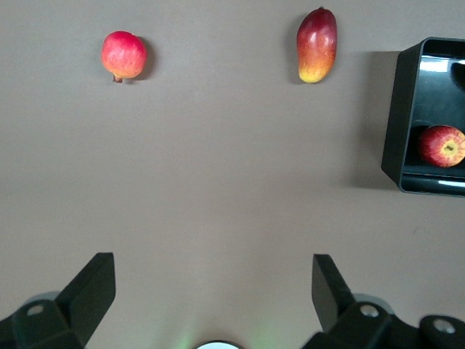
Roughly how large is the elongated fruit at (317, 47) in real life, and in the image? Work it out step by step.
Real span ≈ 11.9 cm
Endpoints: (317, 9), (317, 82)
Span in the image = 82 − 9 = 73 px
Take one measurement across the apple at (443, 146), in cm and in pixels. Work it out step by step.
Real span ≈ 7.2 cm
Endpoints: (443, 125), (443, 167)
Span in the image = 167 − 125 = 42 px
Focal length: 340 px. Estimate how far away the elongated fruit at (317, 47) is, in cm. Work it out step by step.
Distance = focal length × real span / span in the image = 340 × 11.9 / 73 = 55.4 cm
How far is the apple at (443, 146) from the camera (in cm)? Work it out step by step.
Distance = focal length × real span / span in the image = 340 × 7.2 / 42 = 58.3 cm
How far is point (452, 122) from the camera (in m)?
0.611
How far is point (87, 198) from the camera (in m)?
0.672
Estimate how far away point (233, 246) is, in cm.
67.4
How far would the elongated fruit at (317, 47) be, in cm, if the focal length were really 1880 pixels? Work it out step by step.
Distance = focal length × real span / span in the image = 1880 × 11.9 / 73 = 306.5 cm
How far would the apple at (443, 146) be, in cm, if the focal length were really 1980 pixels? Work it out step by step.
Distance = focal length × real span / span in the image = 1980 × 7.2 / 42 = 339.4 cm
